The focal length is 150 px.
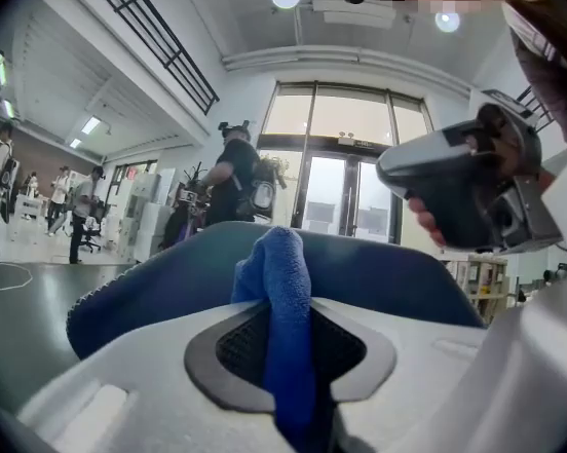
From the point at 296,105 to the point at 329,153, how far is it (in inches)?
56.72

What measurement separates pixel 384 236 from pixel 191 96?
4238 mm

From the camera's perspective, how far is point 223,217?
876 millimetres

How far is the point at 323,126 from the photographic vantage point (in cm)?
256.3

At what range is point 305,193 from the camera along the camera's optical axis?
2451mm

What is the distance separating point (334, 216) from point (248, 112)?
255.6 centimetres

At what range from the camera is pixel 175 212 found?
1.89 metres

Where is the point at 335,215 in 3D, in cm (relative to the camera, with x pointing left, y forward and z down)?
(-79.9, 231.5, -17.4)

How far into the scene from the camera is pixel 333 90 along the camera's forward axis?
266.7 cm

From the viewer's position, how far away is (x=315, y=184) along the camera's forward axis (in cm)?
244.2

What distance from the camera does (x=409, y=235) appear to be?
6.682ft

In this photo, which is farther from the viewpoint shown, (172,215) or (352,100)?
(352,100)

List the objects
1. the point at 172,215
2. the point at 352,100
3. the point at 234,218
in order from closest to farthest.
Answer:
the point at 234,218, the point at 172,215, the point at 352,100

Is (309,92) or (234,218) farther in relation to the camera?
(309,92)

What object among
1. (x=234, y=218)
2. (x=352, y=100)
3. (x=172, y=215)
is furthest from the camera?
(x=352, y=100)

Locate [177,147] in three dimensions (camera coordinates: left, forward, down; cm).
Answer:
(236.5, 285.8, -172.8)

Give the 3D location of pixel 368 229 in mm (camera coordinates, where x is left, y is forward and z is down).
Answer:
(-1287, 2177, 51)

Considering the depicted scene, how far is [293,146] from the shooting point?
258.2 centimetres

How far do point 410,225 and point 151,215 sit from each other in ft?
13.66

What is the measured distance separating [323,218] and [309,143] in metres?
1.36

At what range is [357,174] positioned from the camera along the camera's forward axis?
2.31 meters

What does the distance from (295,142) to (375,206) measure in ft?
5.80
